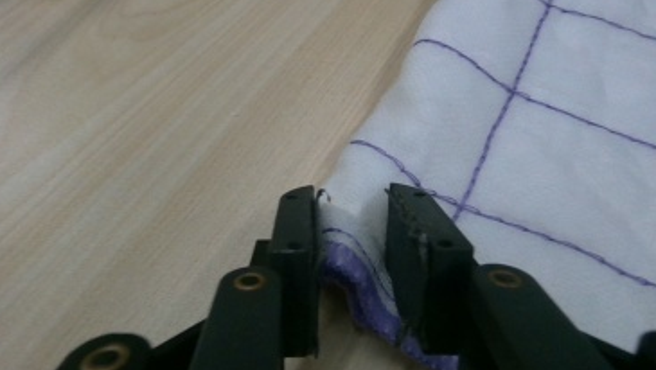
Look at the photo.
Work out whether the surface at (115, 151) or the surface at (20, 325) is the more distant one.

The surface at (115, 151)

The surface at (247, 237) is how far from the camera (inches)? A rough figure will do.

~4 in

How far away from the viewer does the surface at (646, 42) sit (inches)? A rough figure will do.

~6 in

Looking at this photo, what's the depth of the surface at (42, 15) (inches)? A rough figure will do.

~6 in

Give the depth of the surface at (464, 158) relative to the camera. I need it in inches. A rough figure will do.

~5 in

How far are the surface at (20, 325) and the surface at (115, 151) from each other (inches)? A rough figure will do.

~2 in

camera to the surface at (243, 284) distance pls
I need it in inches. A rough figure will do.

~3 in

